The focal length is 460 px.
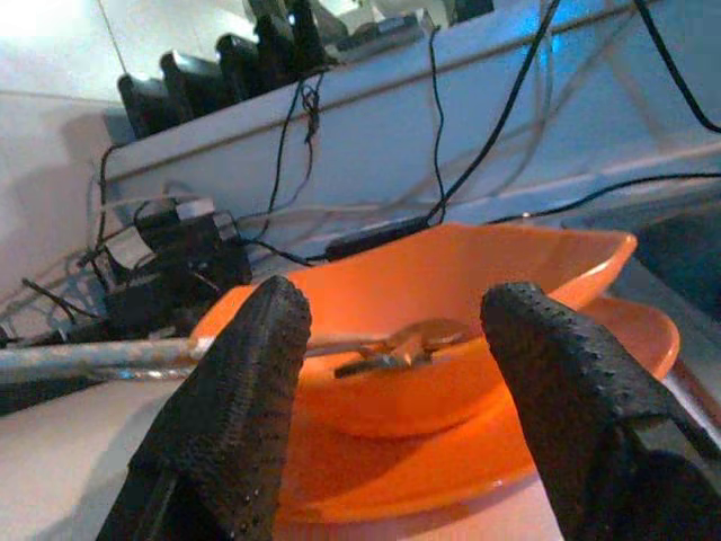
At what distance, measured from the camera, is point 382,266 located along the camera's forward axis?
291 millimetres

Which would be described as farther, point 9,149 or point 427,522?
point 9,149

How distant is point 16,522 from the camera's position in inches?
8.82

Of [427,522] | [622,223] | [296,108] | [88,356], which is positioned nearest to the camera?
[88,356]

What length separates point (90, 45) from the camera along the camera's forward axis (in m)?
0.732

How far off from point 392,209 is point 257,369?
0.523m

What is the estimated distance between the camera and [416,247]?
292mm

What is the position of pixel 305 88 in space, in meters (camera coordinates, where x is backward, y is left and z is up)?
(-0.553, 0.073, 0.226)

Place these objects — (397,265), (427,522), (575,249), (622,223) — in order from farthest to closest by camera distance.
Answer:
(622,223)
(397,265)
(575,249)
(427,522)

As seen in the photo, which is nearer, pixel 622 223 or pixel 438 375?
pixel 438 375

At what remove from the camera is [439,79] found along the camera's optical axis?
0.523 meters

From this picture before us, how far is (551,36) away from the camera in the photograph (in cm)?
48.0

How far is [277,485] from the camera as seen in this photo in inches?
3.04

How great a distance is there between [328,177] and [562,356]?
0.552m

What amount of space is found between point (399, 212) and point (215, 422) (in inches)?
20.96

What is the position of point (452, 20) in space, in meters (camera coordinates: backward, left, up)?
(-0.550, -0.106, 0.309)

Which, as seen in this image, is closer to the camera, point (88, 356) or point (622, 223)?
point (88, 356)

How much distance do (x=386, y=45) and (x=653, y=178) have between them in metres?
0.326

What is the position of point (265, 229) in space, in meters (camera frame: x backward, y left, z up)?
(-0.643, 0.142, 0.062)

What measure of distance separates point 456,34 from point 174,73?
1.355ft

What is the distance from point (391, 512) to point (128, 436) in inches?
8.25

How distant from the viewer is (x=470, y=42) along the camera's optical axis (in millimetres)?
493

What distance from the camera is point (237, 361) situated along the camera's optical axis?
0.072 meters
